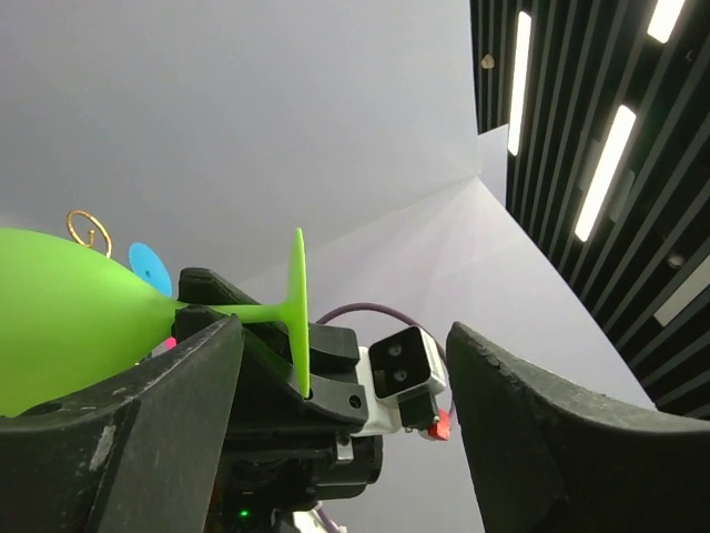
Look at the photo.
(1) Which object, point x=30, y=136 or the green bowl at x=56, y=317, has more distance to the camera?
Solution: Point x=30, y=136.
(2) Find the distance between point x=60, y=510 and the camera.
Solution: ~6.1 centimeters.
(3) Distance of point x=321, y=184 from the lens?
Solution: ~101.5 centimeters.
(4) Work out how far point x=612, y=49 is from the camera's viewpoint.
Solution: ~218.4 centimeters.
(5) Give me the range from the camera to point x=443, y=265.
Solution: ~102.7 centimeters.
